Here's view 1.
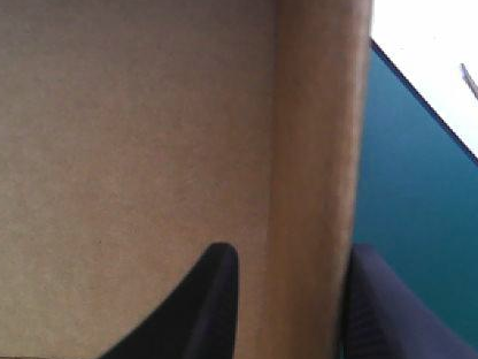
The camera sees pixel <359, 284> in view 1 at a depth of ten centimetres.
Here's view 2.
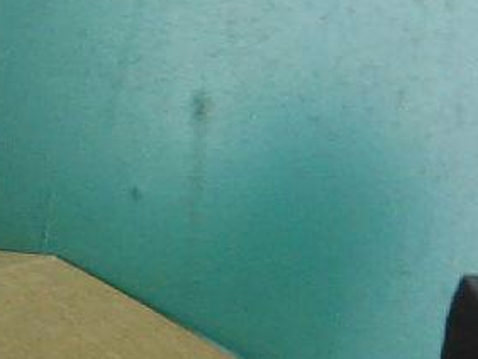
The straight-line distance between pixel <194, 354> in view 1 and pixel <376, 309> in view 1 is three centimetres.
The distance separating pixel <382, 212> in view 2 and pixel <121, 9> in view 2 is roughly twelve centimetres.
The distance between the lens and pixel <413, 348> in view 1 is eight centimetres.
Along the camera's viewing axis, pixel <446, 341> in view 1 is eight centimetres out.
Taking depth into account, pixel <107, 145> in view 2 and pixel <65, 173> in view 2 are two centimetres apart.
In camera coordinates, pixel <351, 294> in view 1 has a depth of eleven centimetres.
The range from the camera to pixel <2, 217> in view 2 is thirty centimetres.
